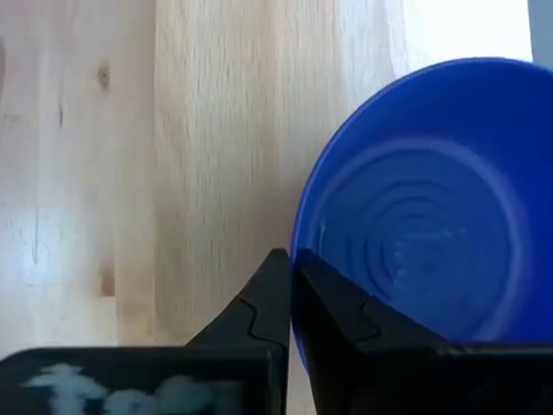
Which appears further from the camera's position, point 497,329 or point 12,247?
point 12,247

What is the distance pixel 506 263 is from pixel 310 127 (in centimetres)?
9.4

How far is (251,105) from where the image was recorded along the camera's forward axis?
0.472 feet

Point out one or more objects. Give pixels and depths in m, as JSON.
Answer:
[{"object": "carried blue bowl", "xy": [449, 197], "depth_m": 0.148}]

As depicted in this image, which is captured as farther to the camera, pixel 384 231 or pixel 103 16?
pixel 103 16

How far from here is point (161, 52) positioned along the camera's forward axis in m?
0.134

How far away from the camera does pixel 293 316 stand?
9.5cm

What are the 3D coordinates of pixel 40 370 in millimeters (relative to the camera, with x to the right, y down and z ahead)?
(-21, 15, 33)

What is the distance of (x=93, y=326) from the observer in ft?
0.807

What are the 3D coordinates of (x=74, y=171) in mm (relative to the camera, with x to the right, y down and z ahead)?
(-138, -25, 249)

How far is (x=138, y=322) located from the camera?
0.257 meters

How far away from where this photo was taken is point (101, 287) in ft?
0.820

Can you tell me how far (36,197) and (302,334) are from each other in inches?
8.82

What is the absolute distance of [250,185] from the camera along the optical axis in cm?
14.1

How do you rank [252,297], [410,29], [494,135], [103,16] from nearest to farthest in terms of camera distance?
[252,297] < [494,135] < [410,29] < [103,16]

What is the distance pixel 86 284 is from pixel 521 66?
0.259 m

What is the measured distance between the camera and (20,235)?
0.768ft

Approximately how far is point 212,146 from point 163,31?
0.045 m
